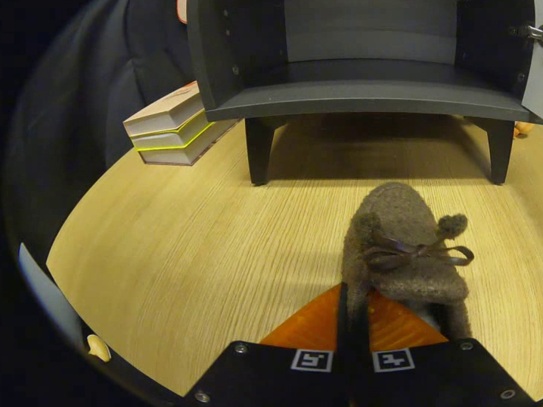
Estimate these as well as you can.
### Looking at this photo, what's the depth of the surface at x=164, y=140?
0.372 metres.

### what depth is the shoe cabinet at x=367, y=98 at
0.187 metres.

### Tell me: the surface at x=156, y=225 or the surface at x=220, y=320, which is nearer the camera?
The surface at x=220, y=320.

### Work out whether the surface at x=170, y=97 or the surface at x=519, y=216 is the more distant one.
The surface at x=170, y=97.

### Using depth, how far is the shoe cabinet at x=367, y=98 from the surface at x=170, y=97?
0.392 metres.

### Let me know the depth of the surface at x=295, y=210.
0.280 metres.

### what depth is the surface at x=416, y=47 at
0.306 metres.

